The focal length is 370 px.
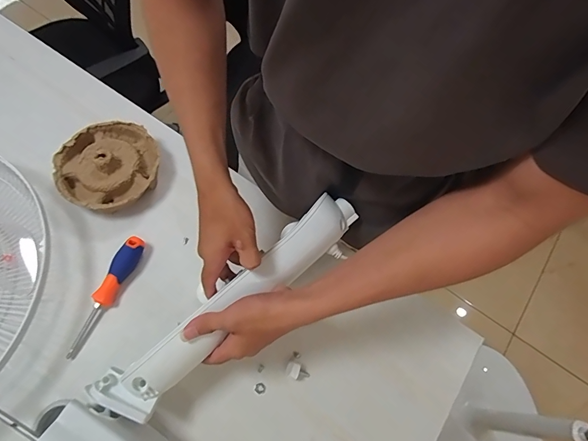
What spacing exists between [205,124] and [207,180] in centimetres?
5.9

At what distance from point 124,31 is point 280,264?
74.4cm

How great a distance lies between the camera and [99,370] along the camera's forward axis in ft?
1.584

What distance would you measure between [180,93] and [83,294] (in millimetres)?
345

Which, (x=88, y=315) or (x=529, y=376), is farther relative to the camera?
(x=529, y=376)

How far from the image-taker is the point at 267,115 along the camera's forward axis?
48.8 centimetres

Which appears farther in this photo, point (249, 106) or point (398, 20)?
point (249, 106)

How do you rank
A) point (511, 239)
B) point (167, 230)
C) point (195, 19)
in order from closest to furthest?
point (511, 239), point (195, 19), point (167, 230)

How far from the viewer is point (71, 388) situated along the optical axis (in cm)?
47.1

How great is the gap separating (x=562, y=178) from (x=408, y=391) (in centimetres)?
35.4

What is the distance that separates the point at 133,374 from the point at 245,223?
0.212m

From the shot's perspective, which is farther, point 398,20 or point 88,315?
point 88,315

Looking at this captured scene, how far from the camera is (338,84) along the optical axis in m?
0.311

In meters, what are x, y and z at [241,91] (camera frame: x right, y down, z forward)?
(-0.077, -0.186, 0.529)

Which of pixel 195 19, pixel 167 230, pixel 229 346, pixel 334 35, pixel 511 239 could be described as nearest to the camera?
pixel 334 35

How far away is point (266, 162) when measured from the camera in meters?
0.528

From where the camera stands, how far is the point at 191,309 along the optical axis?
0.539 metres

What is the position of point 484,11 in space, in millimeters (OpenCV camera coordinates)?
(106, -117, 212)

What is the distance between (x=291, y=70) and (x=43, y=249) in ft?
1.313

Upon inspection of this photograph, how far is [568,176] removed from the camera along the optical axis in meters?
0.270

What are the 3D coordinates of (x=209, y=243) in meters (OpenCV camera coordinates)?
(-0.094, 0.025, 0.405)

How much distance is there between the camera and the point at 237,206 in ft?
1.317

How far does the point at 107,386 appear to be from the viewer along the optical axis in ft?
1.355
